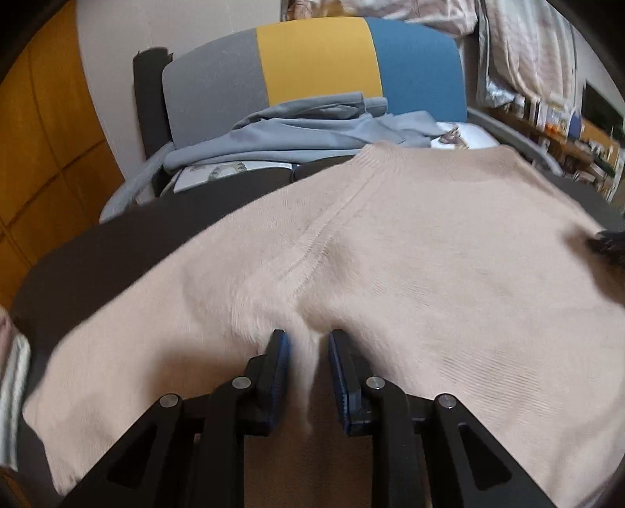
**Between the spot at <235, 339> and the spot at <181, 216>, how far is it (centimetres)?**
20.7cm.

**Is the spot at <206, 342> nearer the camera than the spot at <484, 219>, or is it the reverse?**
The spot at <206, 342>.

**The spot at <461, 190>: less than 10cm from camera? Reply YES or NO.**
NO.

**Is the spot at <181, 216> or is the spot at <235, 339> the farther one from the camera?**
The spot at <181, 216>.

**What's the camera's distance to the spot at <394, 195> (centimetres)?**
20.4cm.

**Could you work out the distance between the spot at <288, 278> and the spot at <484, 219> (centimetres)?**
18.3cm.

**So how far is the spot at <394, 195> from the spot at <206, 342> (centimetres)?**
19.5cm.

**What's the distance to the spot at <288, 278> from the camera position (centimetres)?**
14.7cm.

